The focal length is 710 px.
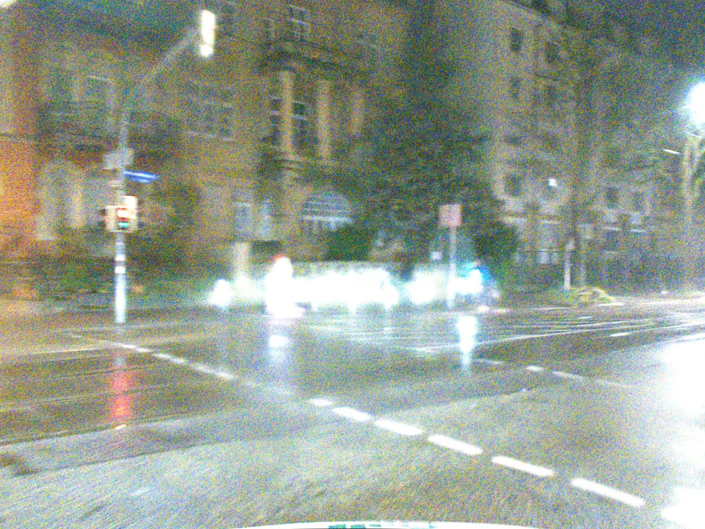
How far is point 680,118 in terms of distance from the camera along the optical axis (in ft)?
130

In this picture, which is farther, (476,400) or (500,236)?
(500,236)

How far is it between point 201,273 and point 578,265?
16.4 metres

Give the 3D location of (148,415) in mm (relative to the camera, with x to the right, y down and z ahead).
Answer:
(-1950, 1373, 6785)

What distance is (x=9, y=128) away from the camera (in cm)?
2370

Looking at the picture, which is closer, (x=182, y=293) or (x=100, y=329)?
(x=100, y=329)

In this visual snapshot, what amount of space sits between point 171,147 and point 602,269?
935 inches

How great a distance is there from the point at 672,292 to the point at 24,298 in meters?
29.6

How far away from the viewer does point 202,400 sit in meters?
7.50

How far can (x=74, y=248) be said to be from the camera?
23.0m

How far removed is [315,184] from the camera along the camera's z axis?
30.4 m

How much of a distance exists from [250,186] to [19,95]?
980 cm

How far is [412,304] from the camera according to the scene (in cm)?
2604

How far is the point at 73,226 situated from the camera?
25484mm

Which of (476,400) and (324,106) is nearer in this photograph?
(476,400)

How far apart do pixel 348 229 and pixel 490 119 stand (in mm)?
14867

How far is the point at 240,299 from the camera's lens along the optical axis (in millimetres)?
23088

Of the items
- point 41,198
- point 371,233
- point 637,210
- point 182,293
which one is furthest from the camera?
point 637,210

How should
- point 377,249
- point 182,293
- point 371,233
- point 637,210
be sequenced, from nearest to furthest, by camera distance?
point 182,293
point 371,233
point 377,249
point 637,210

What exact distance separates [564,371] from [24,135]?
68.0 feet

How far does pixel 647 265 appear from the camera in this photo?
42.2 m

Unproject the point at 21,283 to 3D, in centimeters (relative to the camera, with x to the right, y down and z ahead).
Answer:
(-1025, 55, 2197)

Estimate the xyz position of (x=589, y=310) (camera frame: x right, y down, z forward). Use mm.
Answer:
(9722, 1798, 29293)
